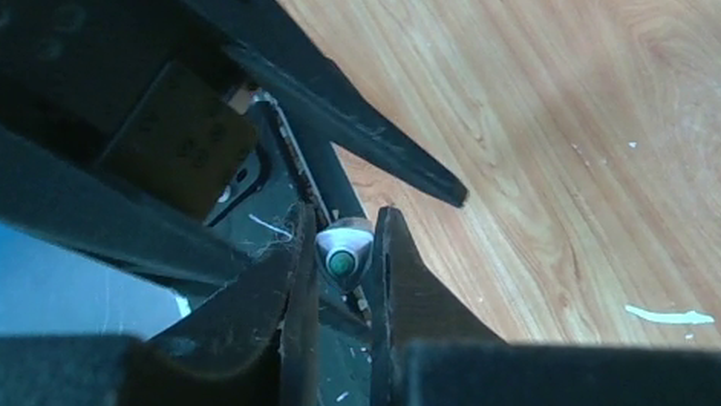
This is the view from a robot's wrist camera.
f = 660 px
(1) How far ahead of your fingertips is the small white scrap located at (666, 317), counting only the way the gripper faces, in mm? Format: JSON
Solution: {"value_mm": 37}
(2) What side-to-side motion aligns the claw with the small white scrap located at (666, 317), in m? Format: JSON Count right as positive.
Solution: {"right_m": 0.124}
